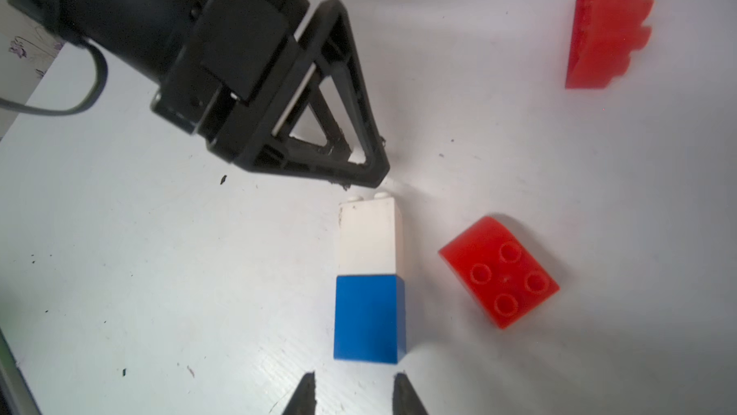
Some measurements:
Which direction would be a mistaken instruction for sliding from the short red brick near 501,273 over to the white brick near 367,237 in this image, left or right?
right
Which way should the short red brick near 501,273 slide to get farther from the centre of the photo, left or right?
right
